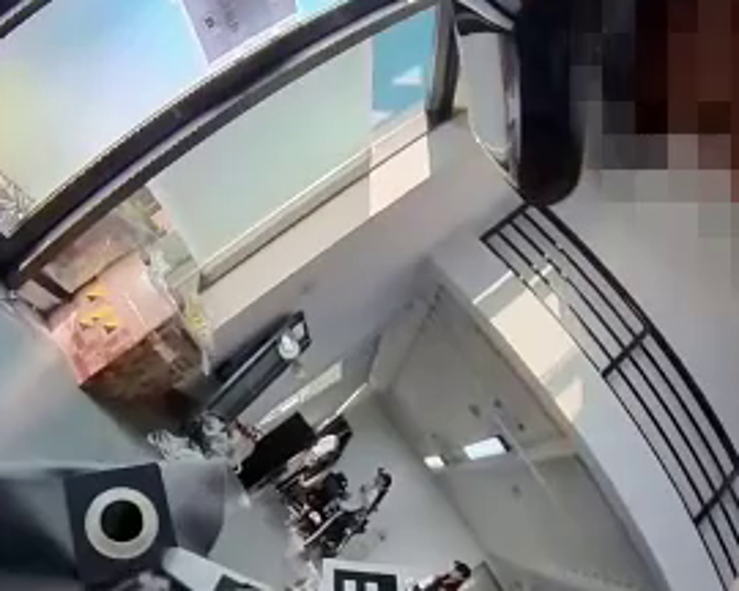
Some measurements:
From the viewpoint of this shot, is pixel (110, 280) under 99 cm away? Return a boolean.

False

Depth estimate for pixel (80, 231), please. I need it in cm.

Maybe 130.7 cm.

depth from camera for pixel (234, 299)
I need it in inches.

The camera is 85.2 in from pixel (234, 299).

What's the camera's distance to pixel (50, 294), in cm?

That's 137.7 cm.

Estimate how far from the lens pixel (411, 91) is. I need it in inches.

98.8 in.

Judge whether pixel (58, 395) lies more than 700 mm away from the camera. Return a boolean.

True

